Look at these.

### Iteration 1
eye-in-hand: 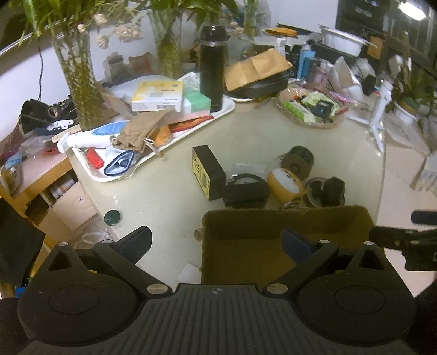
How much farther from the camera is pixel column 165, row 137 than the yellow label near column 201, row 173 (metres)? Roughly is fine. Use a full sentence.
The extra depth of pixel column 165, row 137 over the yellow label near column 201, row 173 is 0.05m.

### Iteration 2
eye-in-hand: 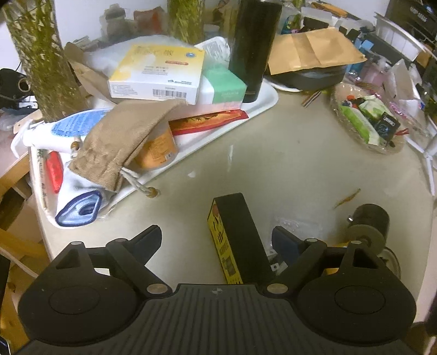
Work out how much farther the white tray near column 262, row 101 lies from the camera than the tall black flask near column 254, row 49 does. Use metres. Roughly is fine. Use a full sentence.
The range offset of the white tray near column 262, row 101 beyond the tall black flask near column 254, row 49 is 0.08m.
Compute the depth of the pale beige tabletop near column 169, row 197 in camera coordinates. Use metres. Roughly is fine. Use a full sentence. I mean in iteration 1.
The depth of the pale beige tabletop near column 169, row 197 is 0.35m.
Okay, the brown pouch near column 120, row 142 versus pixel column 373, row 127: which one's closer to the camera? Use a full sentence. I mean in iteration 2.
Comparing the brown pouch near column 120, row 142 with pixel column 373, row 127, the nearer to the camera is the brown pouch near column 120, row 142.

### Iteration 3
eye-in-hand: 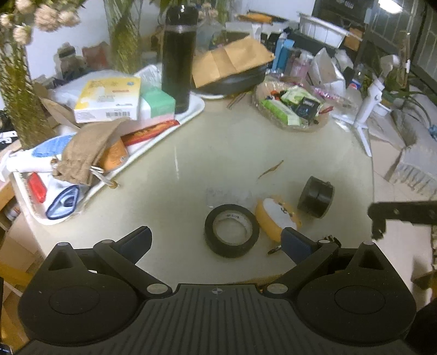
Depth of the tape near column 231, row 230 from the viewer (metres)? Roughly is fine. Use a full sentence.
Looking through the camera, the tape near column 231, row 230 is about 0.28m away.
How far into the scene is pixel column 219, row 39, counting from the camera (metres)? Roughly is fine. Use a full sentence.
Measured from the camera, pixel column 219, row 39 is 0.57m away.
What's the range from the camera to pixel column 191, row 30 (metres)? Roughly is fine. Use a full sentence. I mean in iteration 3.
Looking through the camera, pixel column 191, row 30 is about 0.30m away.
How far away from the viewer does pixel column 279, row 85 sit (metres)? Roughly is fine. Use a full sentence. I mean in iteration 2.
Pixel column 279, row 85 appears at a camera distance of 0.37m.
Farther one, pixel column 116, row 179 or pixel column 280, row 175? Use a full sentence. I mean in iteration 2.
Measured from the camera, the farther of pixel column 116, row 179 and pixel column 280, row 175 is pixel column 280, row 175.
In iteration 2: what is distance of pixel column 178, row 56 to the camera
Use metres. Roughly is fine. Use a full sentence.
The distance between the camera and pixel column 178, row 56 comes out to 0.23m.
